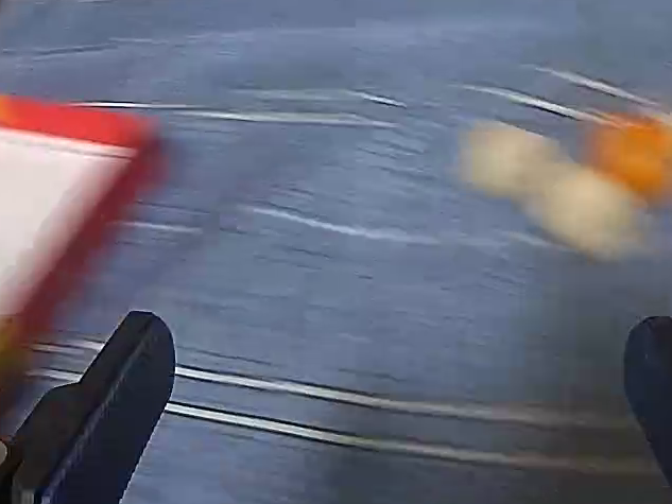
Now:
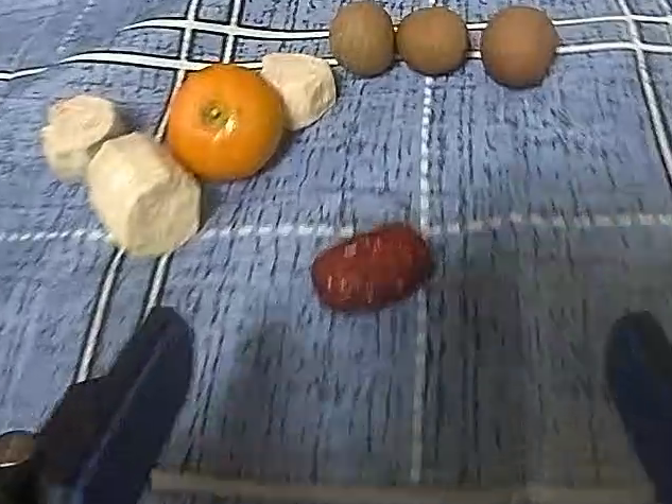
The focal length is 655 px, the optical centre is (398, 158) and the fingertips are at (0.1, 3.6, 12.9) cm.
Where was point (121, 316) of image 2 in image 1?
[599, 311]
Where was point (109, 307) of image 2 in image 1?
[584, 303]
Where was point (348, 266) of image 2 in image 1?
out of view
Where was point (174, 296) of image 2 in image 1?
[639, 296]
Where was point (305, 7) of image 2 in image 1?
[661, 78]
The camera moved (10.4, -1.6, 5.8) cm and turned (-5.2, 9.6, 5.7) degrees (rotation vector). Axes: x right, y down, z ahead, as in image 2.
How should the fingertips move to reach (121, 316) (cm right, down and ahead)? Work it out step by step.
In image 1: (599, 311)
Lens distortion: too large to triangulate
Depth ~ 16.1 cm
Right of the camera ~ -7.4 cm
Down from the camera ~ 4.2 cm
Offset = (right, down, depth) - fingertips = (-7.4, 4.2, 16.1) - (0.1, 3.6, 12.9) = (-7.5, 0.6, 3.2) cm
Would closing now pinch that exact spot? no
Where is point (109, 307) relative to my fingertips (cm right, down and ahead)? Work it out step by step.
In image 1: (584, 303)
Lens distortion: too large to triangulate
Depth ~ 16.3 cm
Right of the camera ~ -7.9 cm
Down from the camera ~ 4.1 cm
Offset = (right, down, depth) - fingertips = (-7.9, 4.1, 16.3) - (0.1, 3.6, 12.9) = (-8.0, 0.5, 3.4) cm
Would closing now pinch that exact spot? no
